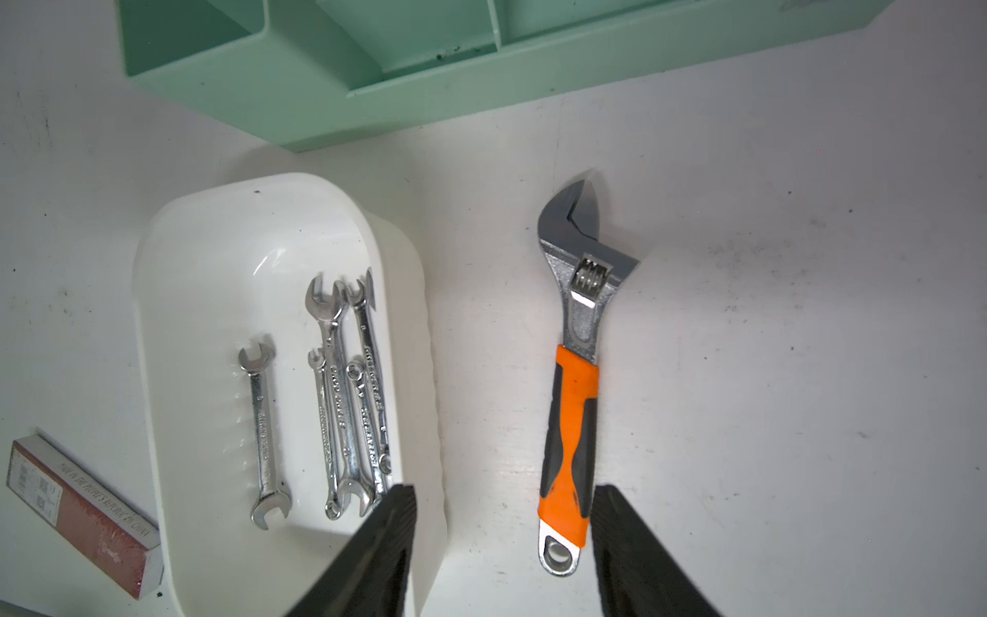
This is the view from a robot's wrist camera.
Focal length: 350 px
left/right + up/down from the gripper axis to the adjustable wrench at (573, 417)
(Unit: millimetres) Move 41 millimetres right and 42 millimetres down.
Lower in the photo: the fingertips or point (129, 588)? In the photo, point (129, 588) appears lower than the fingertips.
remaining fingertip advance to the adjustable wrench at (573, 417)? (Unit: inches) That'd be 3.0 inches.
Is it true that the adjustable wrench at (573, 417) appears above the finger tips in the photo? Yes.
